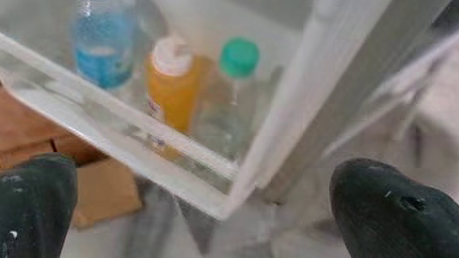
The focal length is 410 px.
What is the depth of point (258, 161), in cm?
34.4
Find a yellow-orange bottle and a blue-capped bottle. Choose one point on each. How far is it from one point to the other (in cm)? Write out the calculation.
Yellow-orange bottle: at (172, 71), depth ≈ 38.6 cm
Blue-capped bottle: at (104, 25), depth ≈ 37.2 cm
Offset across the image ≈ 7.3 cm
Depth offset = 38.6 − 37.2 = 1.4 cm
Total distance = √(offset across the image² + depth offset²) = √(7.3² + 1.4²) = 7.4 cm
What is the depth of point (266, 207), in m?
0.80
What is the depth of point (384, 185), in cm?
8.2
